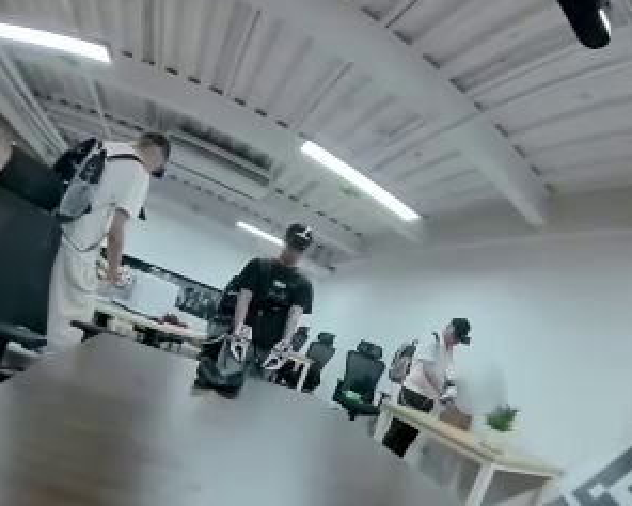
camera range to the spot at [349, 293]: 16.3ft
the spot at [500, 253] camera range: 9.5ft
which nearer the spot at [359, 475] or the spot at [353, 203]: the spot at [359, 475]
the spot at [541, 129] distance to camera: 7.0ft
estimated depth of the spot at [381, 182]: 12.5ft
